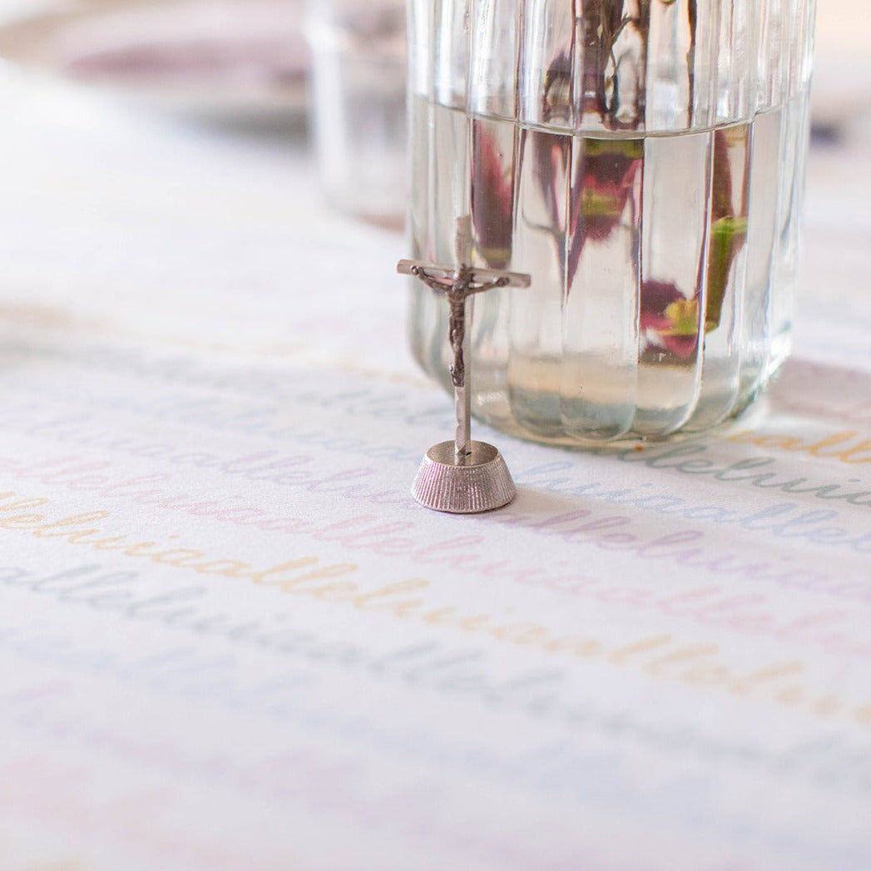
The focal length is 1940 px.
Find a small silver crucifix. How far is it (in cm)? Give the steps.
Location: (464, 451)
Edges: (459, 219), (464, 512)
Apparent size = √((464 - 459)² + (512 - 219)²) = 293 px
True size ≈ 5.1 cm
Distance = focal length · true size / apparent size = 1940 · 5.1 / 293 = 33.8 cm
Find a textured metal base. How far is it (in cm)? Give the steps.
Location: (463, 480)
Edges: (414, 479), (513, 482)
Apparent size = √((513 - 414)² + (482 - 479)²) = 99 px
True size ≈ 1.7 cm
Distance = focal length · true size / apparent size = 1940 · 1.7 / 99 = 33.3 cm
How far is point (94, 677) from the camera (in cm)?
29.4
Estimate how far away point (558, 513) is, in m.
0.338
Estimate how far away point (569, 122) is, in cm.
33.0
